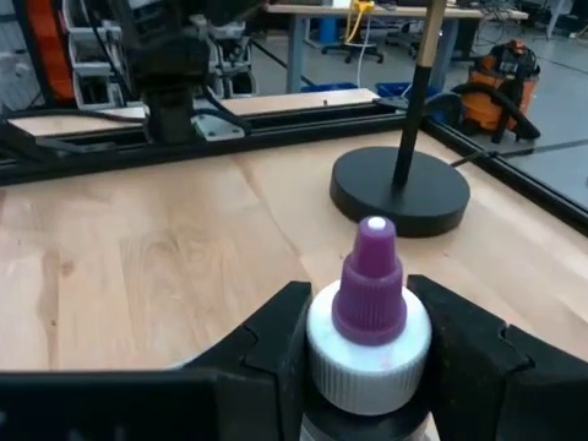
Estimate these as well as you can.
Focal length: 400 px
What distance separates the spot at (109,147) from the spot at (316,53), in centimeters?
About 378.2 cm, straight-line.
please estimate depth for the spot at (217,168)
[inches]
The camera is 18.9 in from the spot at (217,168).
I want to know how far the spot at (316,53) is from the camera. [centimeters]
It's roughly 387.8 cm from the lens.
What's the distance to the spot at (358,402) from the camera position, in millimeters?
Somewhere near 79 mm.
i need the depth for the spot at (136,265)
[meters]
Estimated at 0.342 m.
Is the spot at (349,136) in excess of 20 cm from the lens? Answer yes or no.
yes
